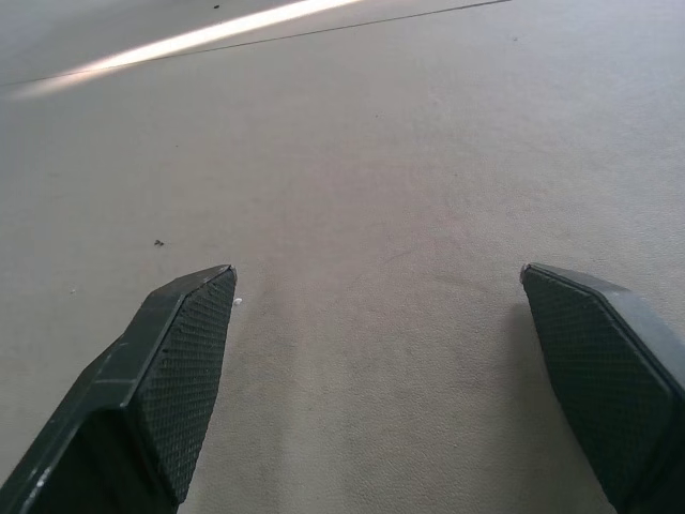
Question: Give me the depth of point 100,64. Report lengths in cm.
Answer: about 26.2 centimeters

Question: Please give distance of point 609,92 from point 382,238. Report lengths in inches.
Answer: about 4.1 inches

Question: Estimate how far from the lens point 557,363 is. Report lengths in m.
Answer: about 0.081 meters

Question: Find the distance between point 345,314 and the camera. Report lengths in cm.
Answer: about 11.1 centimeters

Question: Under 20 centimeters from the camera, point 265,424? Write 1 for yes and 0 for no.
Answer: 1

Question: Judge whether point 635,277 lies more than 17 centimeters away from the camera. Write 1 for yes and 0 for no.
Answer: 0

